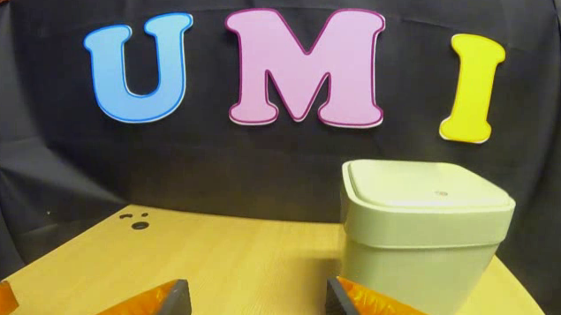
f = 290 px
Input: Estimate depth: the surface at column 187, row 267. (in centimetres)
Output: about 56.8 cm
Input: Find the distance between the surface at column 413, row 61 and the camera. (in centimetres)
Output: about 55.3 cm
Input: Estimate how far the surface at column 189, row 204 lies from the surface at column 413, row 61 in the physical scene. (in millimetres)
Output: about 760 mm
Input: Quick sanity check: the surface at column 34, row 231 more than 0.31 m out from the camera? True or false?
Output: true
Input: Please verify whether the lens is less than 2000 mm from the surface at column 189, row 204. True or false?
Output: true
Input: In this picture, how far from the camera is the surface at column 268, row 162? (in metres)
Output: about 0.707 m
